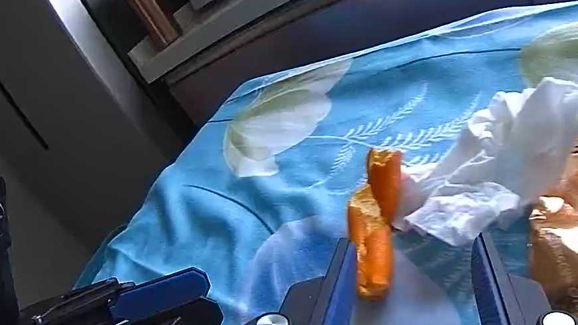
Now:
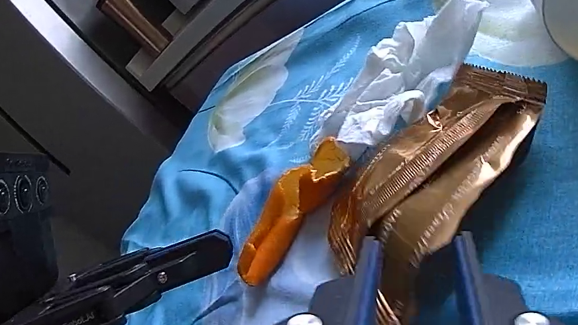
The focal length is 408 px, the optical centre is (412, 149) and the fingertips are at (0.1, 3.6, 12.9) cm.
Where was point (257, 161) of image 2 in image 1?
[300, 202]
